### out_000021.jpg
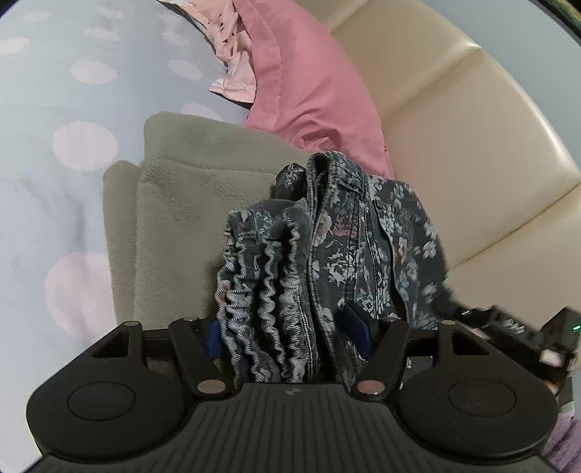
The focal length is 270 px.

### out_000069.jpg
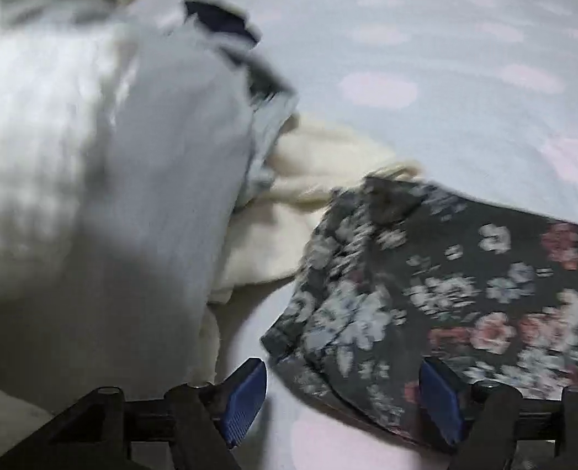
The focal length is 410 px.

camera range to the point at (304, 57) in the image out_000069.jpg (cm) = 42
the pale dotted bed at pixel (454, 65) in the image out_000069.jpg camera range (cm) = 39
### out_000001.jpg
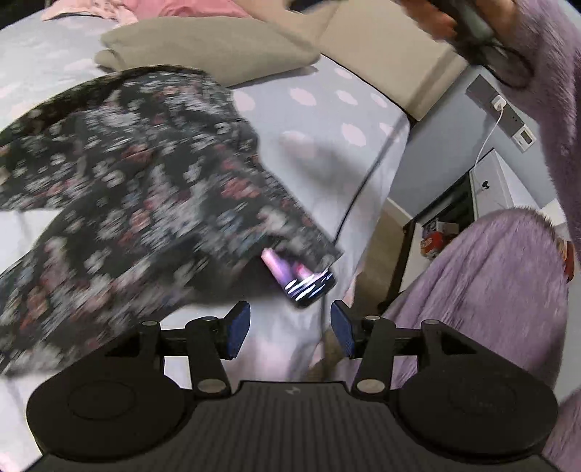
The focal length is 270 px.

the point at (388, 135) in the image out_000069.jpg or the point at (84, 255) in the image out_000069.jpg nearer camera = point at (84, 255) in the image out_000069.jpg
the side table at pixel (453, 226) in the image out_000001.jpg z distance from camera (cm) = 98
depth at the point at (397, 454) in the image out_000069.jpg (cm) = 16
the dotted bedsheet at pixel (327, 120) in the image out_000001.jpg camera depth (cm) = 53
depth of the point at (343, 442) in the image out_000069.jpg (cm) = 16
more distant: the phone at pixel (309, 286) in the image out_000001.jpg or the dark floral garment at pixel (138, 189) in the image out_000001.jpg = phone
